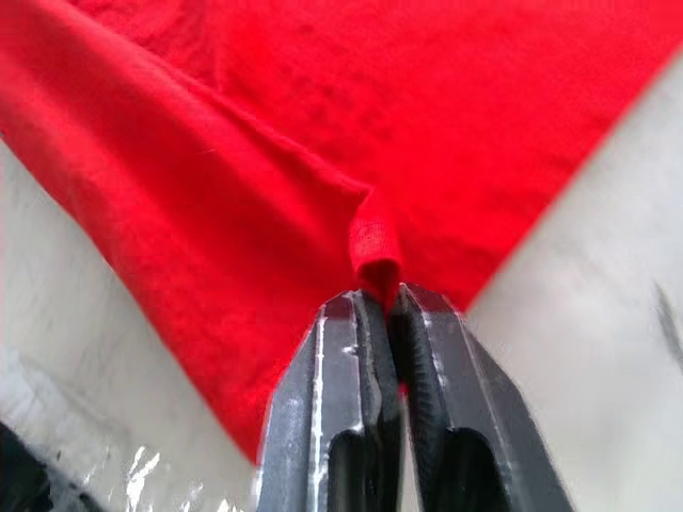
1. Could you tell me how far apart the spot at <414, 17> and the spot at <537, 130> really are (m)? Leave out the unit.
0.049
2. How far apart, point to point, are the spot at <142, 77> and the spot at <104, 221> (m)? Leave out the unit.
0.053
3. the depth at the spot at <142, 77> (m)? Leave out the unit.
0.147
